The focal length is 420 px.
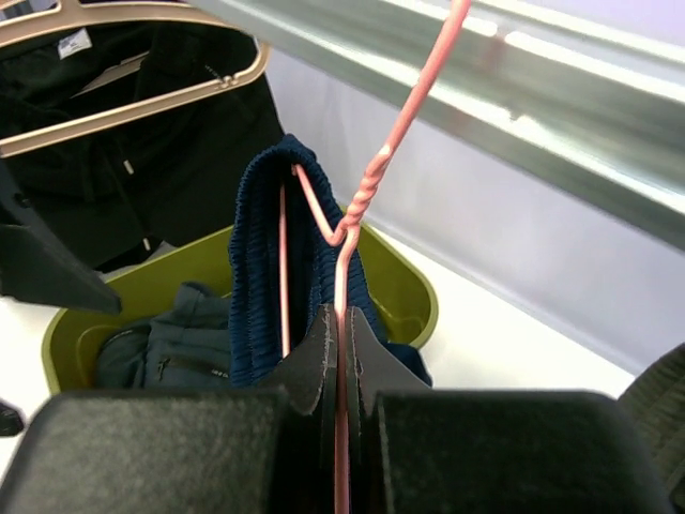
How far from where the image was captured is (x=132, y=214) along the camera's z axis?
0.615 meters

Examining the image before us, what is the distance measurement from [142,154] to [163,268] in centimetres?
16.6

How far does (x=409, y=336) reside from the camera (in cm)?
54.0

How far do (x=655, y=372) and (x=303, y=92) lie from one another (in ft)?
2.216

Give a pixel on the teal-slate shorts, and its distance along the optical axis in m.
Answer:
(171, 343), 0.471 m

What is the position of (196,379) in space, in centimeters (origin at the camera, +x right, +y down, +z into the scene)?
(-16.4, 12.9, 45.5)

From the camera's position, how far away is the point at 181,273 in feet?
1.730

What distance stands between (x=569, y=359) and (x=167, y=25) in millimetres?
689

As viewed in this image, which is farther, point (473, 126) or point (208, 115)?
point (208, 115)

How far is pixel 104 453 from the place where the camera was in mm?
31

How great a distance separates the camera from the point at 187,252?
517mm

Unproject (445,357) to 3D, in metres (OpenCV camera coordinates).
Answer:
(0.142, 0.137, 0.603)

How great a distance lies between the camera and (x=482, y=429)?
0.032 meters

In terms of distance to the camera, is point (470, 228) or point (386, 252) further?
point (470, 228)

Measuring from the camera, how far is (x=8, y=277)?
0.244 metres

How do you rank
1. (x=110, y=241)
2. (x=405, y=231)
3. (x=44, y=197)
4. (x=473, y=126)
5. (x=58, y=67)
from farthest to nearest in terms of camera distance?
1. (x=405, y=231)
2. (x=110, y=241)
3. (x=44, y=197)
4. (x=58, y=67)
5. (x=473, y=126)

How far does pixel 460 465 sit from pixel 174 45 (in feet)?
1.923

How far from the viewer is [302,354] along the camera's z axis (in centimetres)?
9.8
